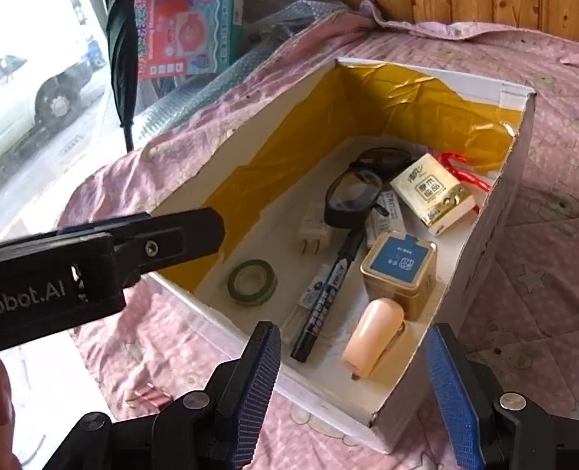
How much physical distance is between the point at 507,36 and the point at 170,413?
2.400 ft

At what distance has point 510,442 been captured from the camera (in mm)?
56

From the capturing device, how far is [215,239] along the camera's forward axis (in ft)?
0.463

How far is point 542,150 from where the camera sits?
351 mm

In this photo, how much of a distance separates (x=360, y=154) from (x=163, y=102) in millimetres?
554

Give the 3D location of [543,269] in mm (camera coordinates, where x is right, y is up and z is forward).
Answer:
(221, -31, 262)

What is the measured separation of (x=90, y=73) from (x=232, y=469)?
4.408 metres

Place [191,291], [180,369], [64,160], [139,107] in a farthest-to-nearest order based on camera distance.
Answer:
1. [64,160]
2. [139,107]
3. [191,291]
4. [180,369]

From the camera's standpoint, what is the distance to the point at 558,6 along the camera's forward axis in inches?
15.90

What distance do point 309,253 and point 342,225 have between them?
45 mm

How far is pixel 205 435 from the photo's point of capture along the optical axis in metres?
0.072

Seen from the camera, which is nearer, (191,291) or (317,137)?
(191,291)

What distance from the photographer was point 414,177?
0.340m

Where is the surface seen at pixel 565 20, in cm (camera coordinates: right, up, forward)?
(46.0, 38.3, 41.2)

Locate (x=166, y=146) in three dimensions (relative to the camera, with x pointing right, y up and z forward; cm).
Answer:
(-19.9, 13.8, 54.4)

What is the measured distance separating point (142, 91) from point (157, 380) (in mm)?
760

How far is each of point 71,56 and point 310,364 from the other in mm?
4246

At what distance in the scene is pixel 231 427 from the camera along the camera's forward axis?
0.238 feet

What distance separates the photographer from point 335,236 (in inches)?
13.76

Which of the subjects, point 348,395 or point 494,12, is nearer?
point 348,395

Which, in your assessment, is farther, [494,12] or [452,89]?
[494,12]

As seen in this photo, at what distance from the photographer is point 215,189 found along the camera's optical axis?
31.7 cm

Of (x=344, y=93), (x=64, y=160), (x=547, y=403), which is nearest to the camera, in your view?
(x=547, y=403)
